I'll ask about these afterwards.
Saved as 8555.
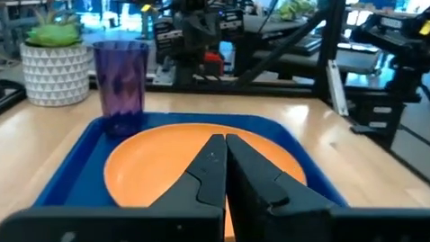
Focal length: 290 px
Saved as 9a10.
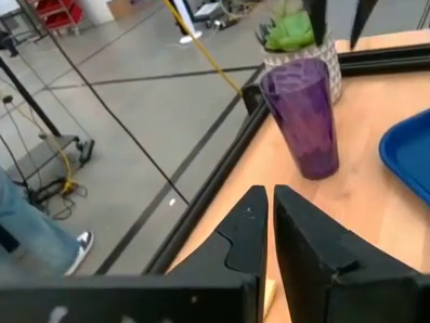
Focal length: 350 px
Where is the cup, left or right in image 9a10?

right

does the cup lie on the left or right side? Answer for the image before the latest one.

left

